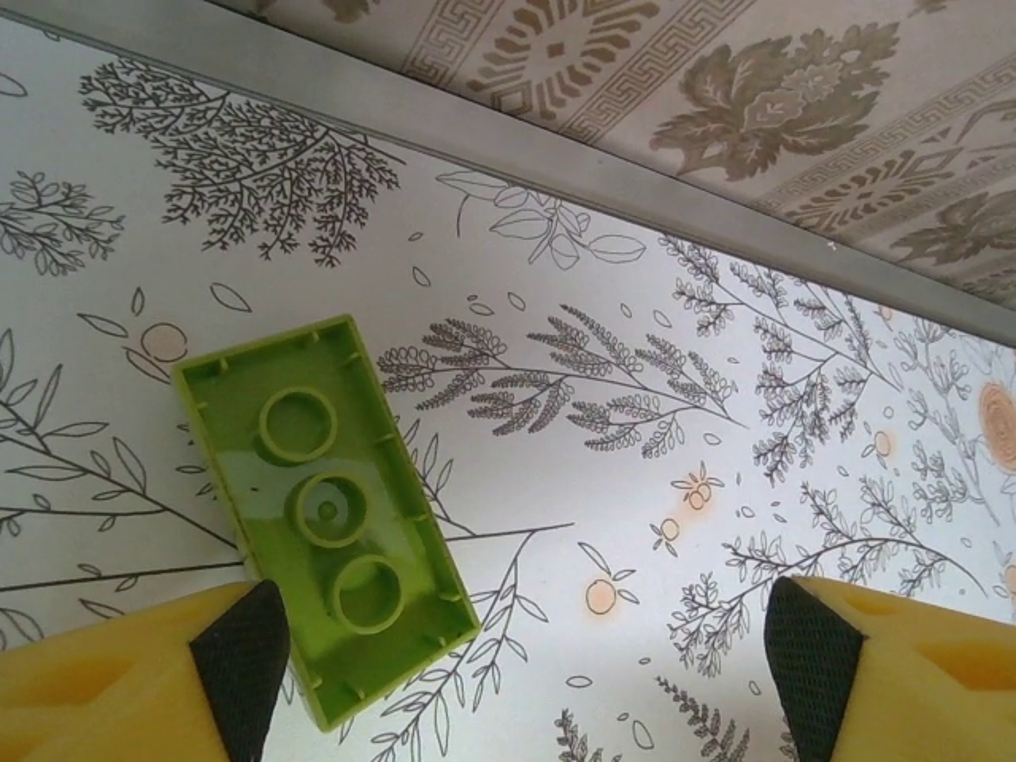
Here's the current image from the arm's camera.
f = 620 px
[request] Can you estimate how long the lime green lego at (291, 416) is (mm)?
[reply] 65
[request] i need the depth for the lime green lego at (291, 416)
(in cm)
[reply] 11
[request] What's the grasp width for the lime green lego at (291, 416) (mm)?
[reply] 31
